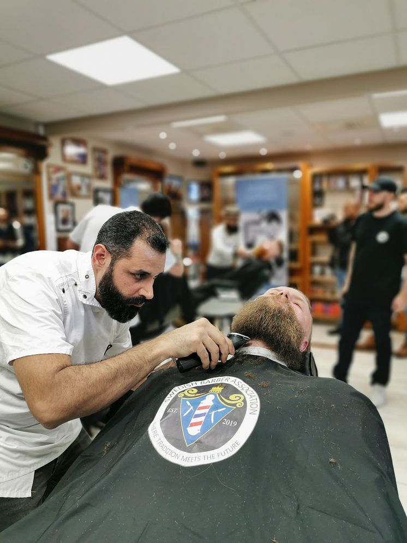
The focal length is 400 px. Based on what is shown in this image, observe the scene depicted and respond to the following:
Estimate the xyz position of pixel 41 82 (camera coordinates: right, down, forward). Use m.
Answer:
(-1.36, -1.58, 3.34)

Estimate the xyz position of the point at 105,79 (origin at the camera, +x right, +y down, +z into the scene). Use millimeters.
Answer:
(-812, -1592, 3301)

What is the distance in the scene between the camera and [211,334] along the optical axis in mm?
1150

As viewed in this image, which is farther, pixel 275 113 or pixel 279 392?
pixel 275 113

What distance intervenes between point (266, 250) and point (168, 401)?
3.55 metres

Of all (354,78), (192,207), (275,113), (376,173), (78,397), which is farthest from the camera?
(192,207)

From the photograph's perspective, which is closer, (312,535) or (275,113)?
(312,535)

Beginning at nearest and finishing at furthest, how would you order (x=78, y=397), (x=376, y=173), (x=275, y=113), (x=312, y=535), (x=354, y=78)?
(x=312, y=535), (x=78, y=397), (x=354, y=78), (x=275, y=113), (x=376, y=173)

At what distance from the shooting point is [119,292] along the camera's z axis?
1.16 m

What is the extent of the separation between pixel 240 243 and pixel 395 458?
13.9 feet

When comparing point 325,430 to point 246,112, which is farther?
point 246,112

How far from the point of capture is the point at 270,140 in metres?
5.92

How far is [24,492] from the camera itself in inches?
44.9

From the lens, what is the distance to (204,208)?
7957 millimetres

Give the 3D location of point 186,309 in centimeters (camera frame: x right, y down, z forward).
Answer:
(-16, 34, 360)

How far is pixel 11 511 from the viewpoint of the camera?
1104mm

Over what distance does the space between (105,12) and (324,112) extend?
113 inches

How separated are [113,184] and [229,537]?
567 cm

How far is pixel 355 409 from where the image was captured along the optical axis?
108 cm

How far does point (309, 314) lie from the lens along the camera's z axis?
1.46 meters

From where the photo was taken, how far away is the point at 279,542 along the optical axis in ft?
2.72

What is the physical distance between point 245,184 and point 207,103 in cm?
237

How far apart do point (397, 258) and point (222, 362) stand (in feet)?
7.11
